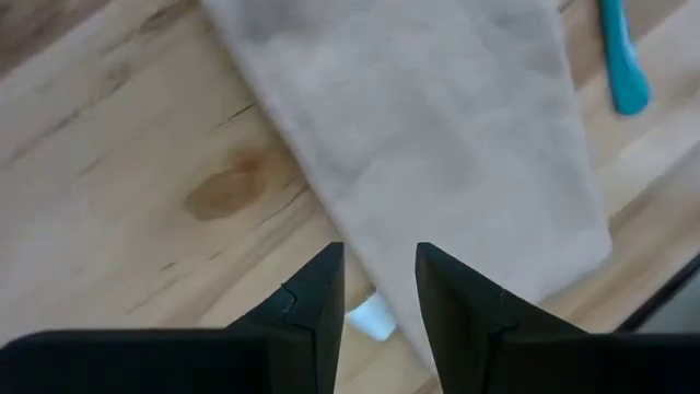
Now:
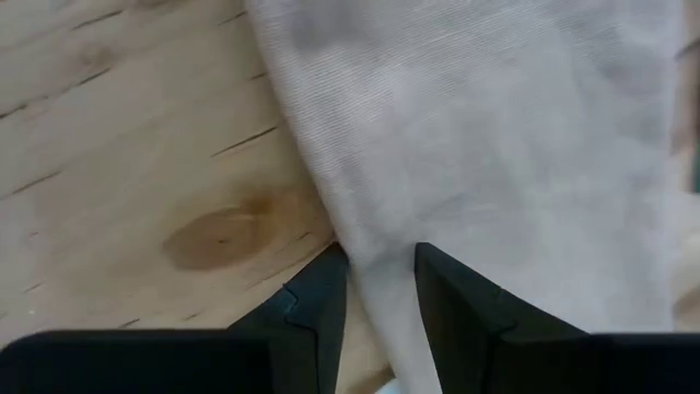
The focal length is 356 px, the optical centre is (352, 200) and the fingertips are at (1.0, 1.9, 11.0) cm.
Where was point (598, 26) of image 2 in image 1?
out of view
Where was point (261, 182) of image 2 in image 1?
[249, 146]
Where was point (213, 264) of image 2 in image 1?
[223, 213]
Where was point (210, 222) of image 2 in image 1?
[215, 182]
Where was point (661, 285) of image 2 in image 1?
[590, 195]
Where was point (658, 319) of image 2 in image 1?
[594, 224]
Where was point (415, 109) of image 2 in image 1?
[348, 74]
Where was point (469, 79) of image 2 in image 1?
[389, 45]
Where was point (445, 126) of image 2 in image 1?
[379, 85]
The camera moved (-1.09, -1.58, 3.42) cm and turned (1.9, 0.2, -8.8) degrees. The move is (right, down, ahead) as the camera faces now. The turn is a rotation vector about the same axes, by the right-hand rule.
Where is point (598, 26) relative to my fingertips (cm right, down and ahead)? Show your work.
In image 1: out of view, so can't triangulate
Estimated depth ≈ 11.1 cm
Right of the camera = (x - centre x) · depth / focal length = (598 - 352) · 11.1 / 356 = 7.7 cm
Down from the camera = (y - centre y) · depth / focal length = (26 - 200) · 11.1 / 356 = -5.4 cm
Offset = (right, down, depth) - fingertips = (7.7, -5.4, 11.1) - (1.0, 1.9, 11.0) = (6.7, -7.3, 0.1) cm
Between the fingers? no
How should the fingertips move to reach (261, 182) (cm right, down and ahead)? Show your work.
In image 1: (249, 146)
Lens distortion: small
Without the rotation = (249, 146) rotated by (-1.9, -0.2, 8.8) degrees = (257, 143)
Shift in y = 143 - 182 = -39 px
Pixels from centre = 143 - 200 = -57 px
Depth = (focal length · move down - pixels from centre · move ahead) / shift = (356 · (-1.58) - (-57) · 3.42) / (-39) = (-562.48 - (-194.94)) / (-39) = -367.54 / (-39) = 9.4 cm
Right of the camera = (x - centre x) · depth / focal length = (261 - 352) · 9.4 / 356 = -2.4 cm
Down from the camera = (y - centre y) · depth / focal length = (182 - 200) · 9.4 / 356 = -0.5 cm
Offset = (right, down, depth) - fingertips = (-2.4, -0.5, 9.4) - (1.0, 1.9, 11.0) = (-3.4, -2.4, -1.6) cm
Between the fingers? no
